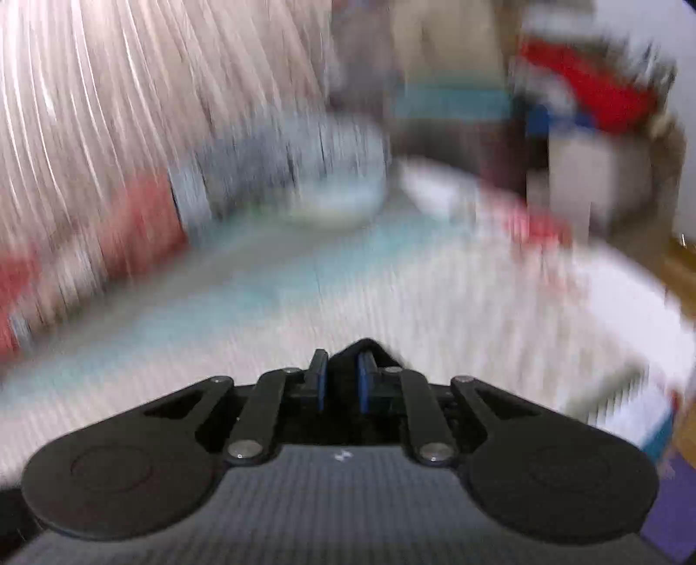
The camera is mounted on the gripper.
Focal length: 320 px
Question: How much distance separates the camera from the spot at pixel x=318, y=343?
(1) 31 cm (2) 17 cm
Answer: 1

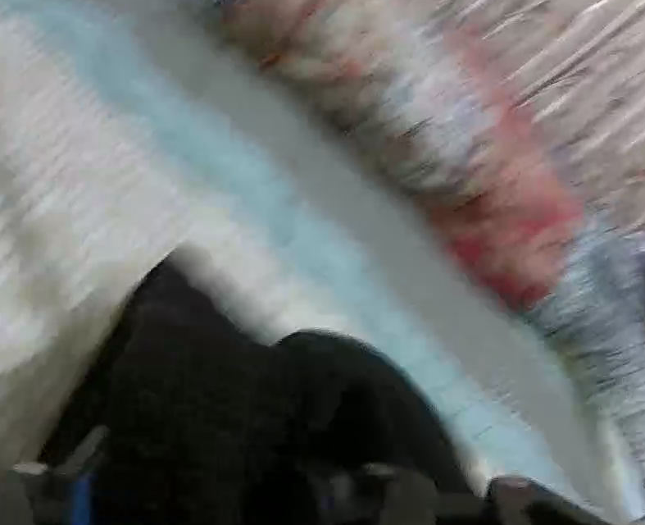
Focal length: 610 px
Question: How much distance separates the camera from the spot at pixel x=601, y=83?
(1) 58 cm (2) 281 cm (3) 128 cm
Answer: 3

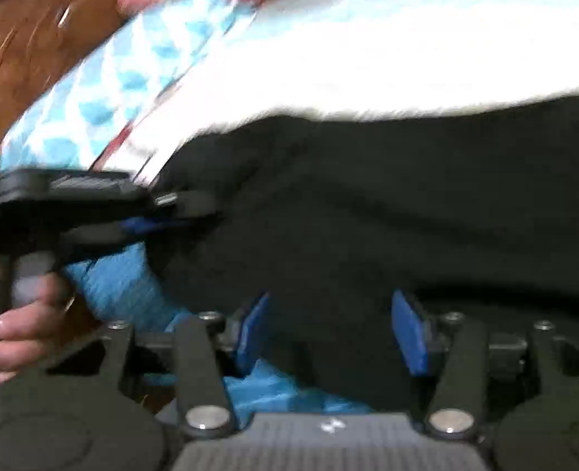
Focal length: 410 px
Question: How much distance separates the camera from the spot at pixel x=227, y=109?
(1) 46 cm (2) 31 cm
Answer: 1

